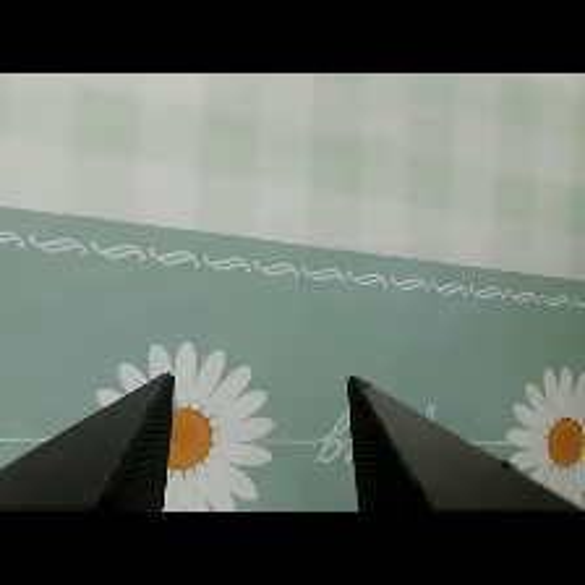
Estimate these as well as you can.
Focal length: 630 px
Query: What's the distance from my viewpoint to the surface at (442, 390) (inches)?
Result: 18.1 inches
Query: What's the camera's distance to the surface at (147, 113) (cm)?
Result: 39.2 centimeters
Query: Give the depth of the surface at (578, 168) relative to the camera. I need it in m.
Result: 0.521 meters
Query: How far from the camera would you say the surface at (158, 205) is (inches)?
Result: 15.4 inches
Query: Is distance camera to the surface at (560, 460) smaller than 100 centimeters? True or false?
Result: true
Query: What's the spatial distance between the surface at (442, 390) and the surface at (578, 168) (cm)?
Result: 22.7 centimeters
